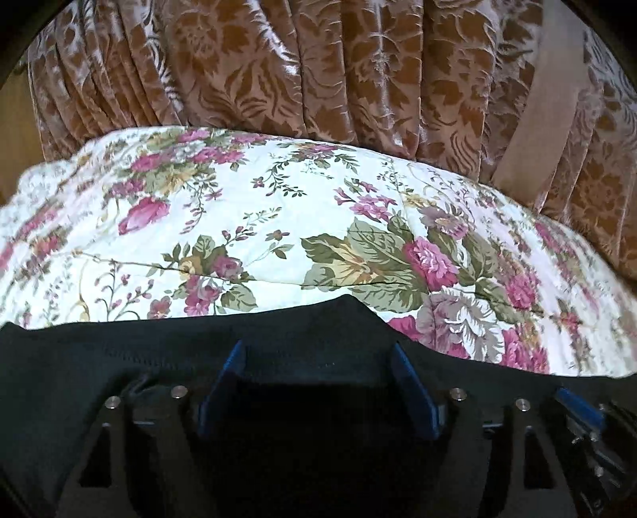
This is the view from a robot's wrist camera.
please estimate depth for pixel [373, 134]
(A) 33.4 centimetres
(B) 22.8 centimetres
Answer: A
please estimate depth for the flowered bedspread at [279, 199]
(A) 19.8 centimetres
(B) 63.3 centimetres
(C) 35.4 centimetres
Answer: A
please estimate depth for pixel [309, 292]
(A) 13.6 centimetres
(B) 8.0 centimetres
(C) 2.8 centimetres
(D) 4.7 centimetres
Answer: A
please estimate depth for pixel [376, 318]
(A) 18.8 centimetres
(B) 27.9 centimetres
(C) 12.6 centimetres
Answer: C
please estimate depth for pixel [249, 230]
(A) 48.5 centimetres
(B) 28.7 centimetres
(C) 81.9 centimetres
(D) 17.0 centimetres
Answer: D
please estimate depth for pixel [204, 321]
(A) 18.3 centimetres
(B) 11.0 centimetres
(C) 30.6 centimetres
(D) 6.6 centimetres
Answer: B
